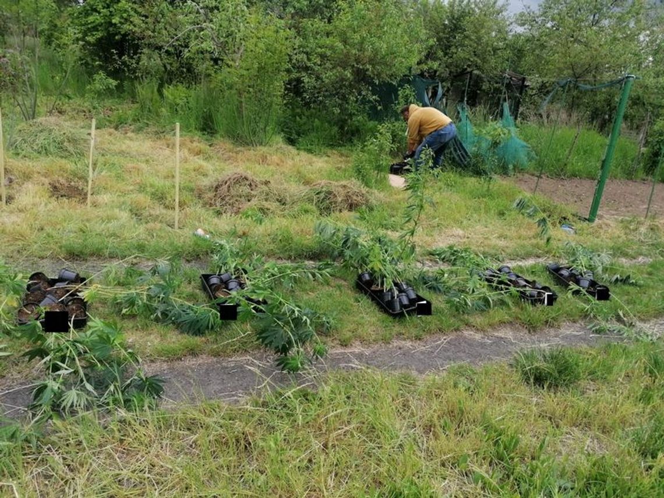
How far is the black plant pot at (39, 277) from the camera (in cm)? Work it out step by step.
Opposite edges: (28, 278), (49, 279)
Actual size ≈ 13.0 cm
Apparent size = √((49 − 28)² + (279 − 278)²) = 21 px
Focal length ≈ 480 px
Depth = focal length × actual size / apparent size = 480 × 13.0 / 21 = 297.1 cm
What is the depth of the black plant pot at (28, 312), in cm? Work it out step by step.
Opposite edges: (17, 314), (40, 314)
Actual size ≈ 13.8 cm
Apparent size = 40 − 17 = 23 px
Depth = focal length × actual size / apparent size = 480 × 13.8 / 23 = 288.0 cm
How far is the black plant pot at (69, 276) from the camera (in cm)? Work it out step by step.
Opposite edges: (58, 275), (81, 277)
Actual size ≈ 15.3 cm
Apparent size = √((81 − 58)² + (277 − 275)²) = 23 px
Depth = focal length × actual size / apparent size = 480 × 15.3 / 23 = 319.3 cm
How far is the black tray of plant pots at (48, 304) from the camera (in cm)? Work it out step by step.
Opposite edges: (17, 312), (87, 312)
Actual size ≈ 35.0 cm
Apparent size = 87 − 17 = 70 px
Depth = focal length × actual size / apparent size = 480 × 35.0 / 70 = 240.0 cm
